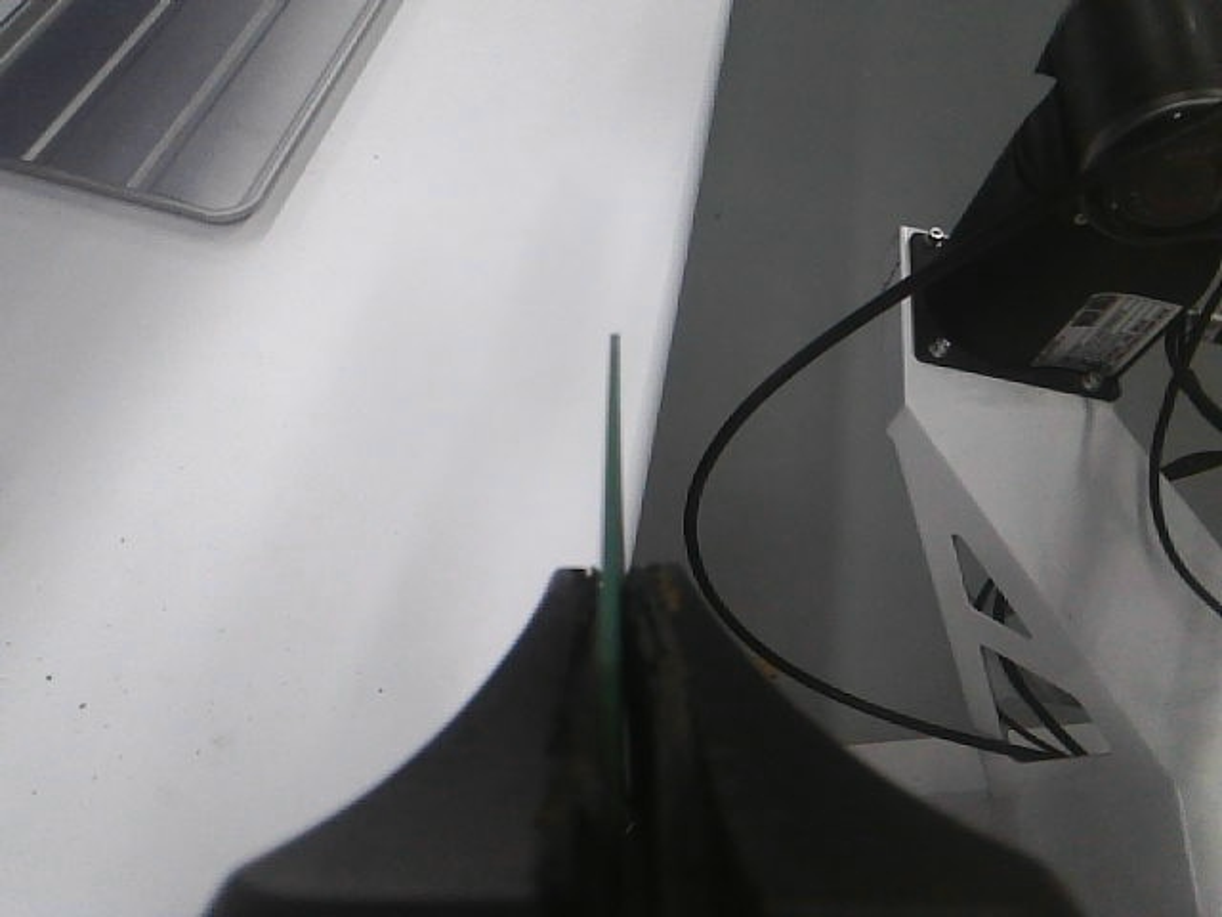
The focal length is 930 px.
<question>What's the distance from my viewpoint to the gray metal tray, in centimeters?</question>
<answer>43.0</answer>
